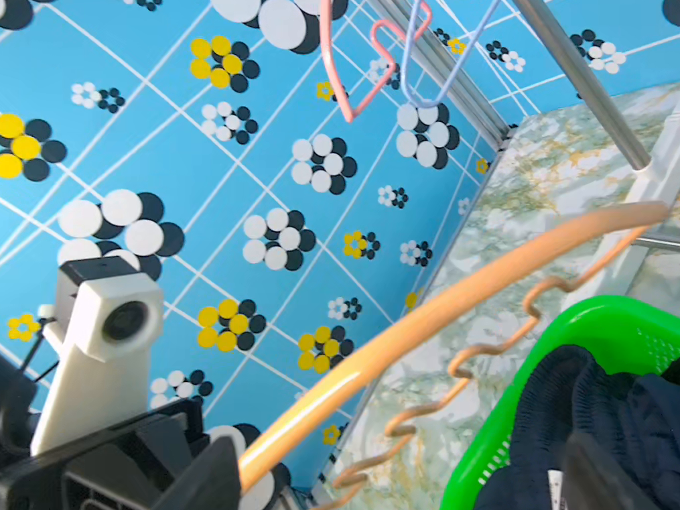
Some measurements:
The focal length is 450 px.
Lateral offset, tool tip to the green basket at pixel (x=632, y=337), in cm? Roughly is fine. Return JSON. Count left as positive.
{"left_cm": -21}
Depth to the green basket, please. Answer in cm. Roughly is fine. Return JSON.
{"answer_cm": 39}
